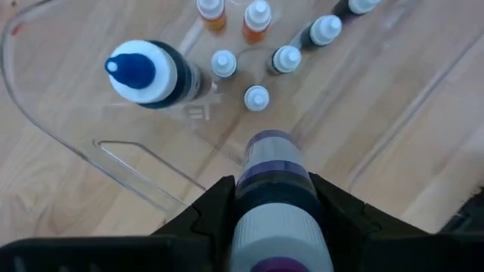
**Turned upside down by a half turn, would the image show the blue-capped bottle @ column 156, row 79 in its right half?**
Yes

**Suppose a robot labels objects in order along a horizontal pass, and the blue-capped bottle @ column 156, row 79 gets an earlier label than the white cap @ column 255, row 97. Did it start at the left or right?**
Left

